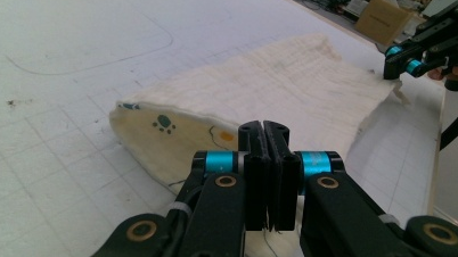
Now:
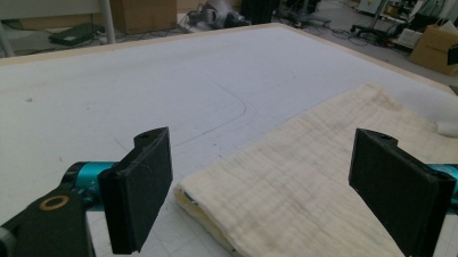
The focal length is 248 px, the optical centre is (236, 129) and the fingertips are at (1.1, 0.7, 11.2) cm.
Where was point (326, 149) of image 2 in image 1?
[266, 83]
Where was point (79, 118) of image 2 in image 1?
out of view
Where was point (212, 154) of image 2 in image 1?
[128, 79]
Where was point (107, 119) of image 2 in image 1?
out of view
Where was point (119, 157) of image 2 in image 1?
[10, 75]
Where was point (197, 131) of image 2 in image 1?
[114, 57]
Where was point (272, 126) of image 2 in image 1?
[199, 59]
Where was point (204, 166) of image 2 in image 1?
[117, 89]
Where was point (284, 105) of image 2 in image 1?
[216, 41]
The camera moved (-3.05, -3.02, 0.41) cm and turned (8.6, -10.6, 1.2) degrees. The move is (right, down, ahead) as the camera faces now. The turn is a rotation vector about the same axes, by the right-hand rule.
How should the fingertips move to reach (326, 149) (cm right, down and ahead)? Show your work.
Same point in image 1: (266, 83)
Lens distortion: small
With the camera's turn undone = (266, 83) rotated by (-8.6, 10.6, -1.2) degrees = (313, 119)
Parallax in y = 119 - 149 = -30 px
Pixels from centre = 119 - 129 = -10 px
Depth = (focal length · move down - pixels from centre · move ahead) / parallax = (248 · (-3.02) - (-10) · 0.41) / (-30) = (-748.96 - (-4.1)) / (-30) = -744.86 / (-30) = 24.8 cm
Right of the camera = (x - centre x) · depth / focal length = (326 - 236) · 24.8 / 248 = 9.0 cm
Down from the camera = (y - centre y) · depth / focal length = (149 - 129) · 24.8 / 248 = 2.0 cm
Offset = (right, down, depth) - fingertips = (9.0, 2.0, 24.8) - (1.1, 0.7, 11.2) = (7.9, 1.3, 13.6) cm
Between the fingers? no
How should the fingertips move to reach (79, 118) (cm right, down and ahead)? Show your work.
Same point in image 1: out of view, so can't triangulate
Depth ≈ 23.2 cm
Right of the camera = (x - centre x) · depth / focal length = (79 - 236) · 23.2 / 248 = -14.7 cm
Down from the camera = (y - centre y) · depth / focal length = (118 - 129) · 23.2 / 248 = -1.0 cm
Offset = (right, down, depth) - fingertips = (-14.7, -1.0, 23.2) - (1.1, 0.7, 11.2) = (-15.8, -1.7, 12.0) cm
Between the fingers? no
